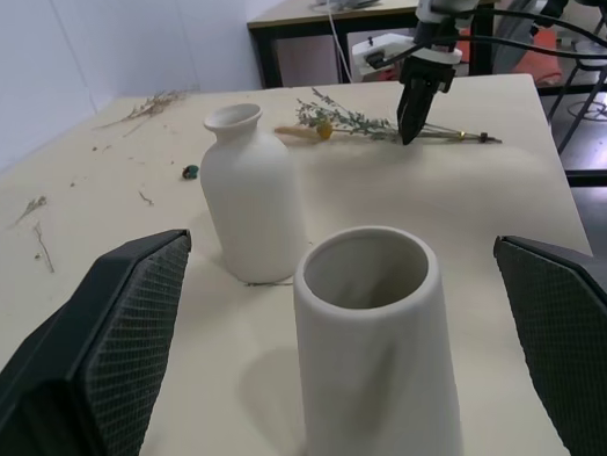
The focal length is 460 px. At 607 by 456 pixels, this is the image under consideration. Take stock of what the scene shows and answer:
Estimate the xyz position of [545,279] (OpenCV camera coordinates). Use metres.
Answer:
(0.044, 0.009, 0.082)

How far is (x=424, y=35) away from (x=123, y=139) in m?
0.501

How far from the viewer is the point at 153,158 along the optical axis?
0.652m

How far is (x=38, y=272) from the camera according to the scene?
0.445 m

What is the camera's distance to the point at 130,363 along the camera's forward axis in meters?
0.070

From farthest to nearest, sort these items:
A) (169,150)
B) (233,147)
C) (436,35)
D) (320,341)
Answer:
1. (169,150)
2. (436,35)
3. (233,147)
4. (320,341)

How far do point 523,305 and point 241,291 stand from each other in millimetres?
298

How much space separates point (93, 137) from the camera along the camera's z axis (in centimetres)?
77.2

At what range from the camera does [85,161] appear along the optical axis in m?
0.684

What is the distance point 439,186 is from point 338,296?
0.291m

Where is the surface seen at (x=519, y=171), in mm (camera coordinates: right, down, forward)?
(224, -59, 467)

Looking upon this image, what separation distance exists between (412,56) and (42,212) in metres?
0.467

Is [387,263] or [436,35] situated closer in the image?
[387,263]

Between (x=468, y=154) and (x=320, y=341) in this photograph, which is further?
(x=468, y=154)

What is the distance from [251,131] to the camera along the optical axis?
1.068 feet

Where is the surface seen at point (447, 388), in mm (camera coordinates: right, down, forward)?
(61, 67, 192)

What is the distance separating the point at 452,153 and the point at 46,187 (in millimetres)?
525

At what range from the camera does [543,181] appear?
0.443 metres

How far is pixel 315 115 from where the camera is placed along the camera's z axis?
59.6 cm

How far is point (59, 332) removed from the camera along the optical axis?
6.4 cm

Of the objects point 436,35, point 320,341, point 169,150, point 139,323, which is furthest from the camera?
point 169,150

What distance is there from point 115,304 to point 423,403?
0.487ft

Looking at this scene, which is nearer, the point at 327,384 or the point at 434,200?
the point at 327,384
